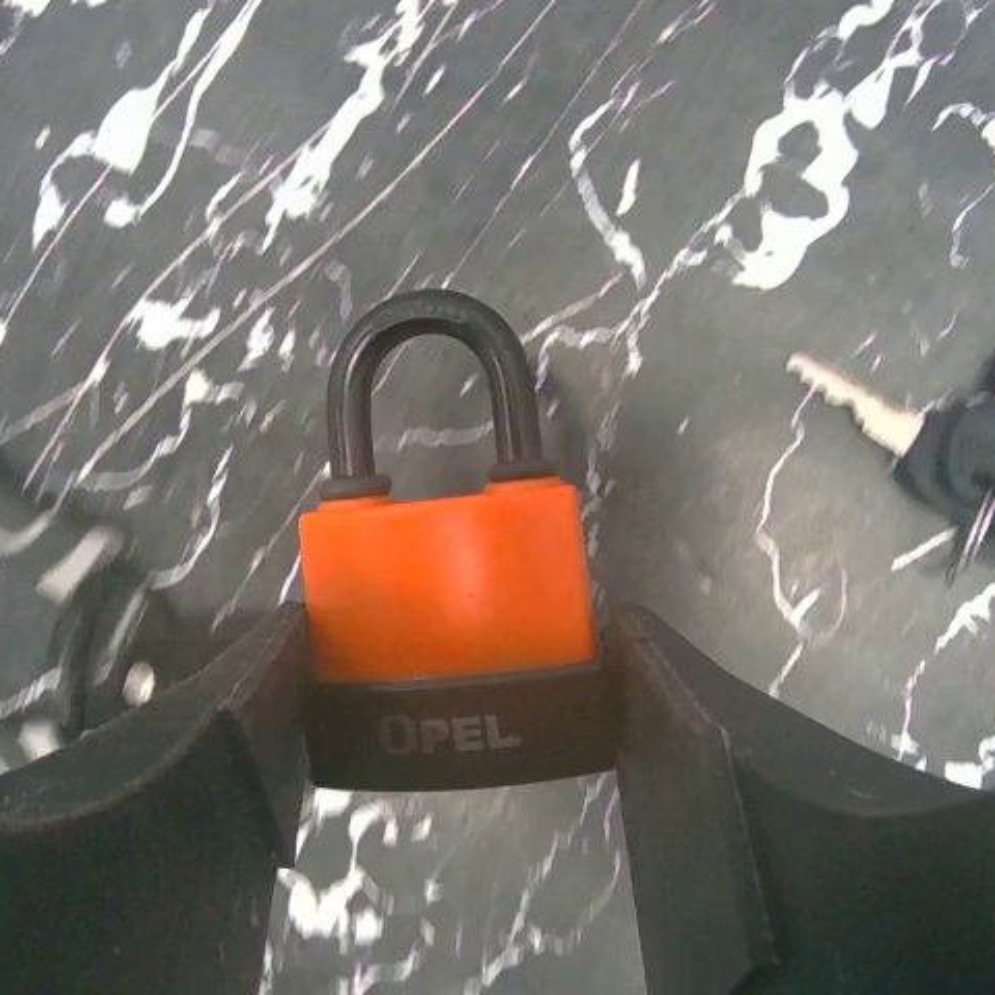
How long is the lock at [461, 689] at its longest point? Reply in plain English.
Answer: The length of the lock at [461, 689] is about 7.8 centimeters.
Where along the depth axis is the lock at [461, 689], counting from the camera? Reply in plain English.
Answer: The lock at [461, 689] has a depth from the camera of 12.8 centimeters.
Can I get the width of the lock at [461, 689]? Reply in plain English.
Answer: In reality, the lock at [461, 689] is 4.2 centimeters wide.
